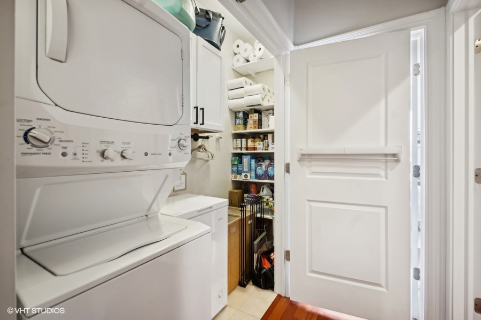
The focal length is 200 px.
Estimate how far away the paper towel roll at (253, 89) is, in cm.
243.4
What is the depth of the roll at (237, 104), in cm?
259.8
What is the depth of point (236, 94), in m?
2.534
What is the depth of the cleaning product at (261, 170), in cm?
249.8
